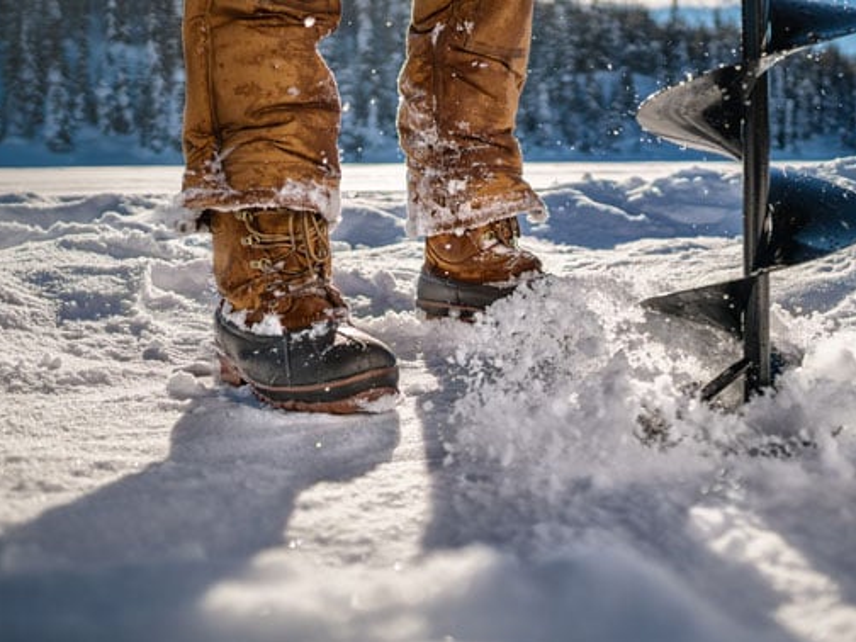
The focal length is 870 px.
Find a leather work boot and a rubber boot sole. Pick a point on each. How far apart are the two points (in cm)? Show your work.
Leather work boot: pixel (291, 316), depth ~ 110.7 cm
Rubber boot sole: pixel (321, 393), depth ~ 105.0 cm
Gap in the image plane ~ 10.7 cm
Depth gap = 110.7 - 105.0 = 5.7 cm
Total distance = sqrt(gap in the image plane**2 + depth gap**2) = sqrt(10.7**2 + 5.7**2) = 12.1 cm
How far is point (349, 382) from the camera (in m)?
1.05
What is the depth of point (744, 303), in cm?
96.4
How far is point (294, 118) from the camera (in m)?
1.14
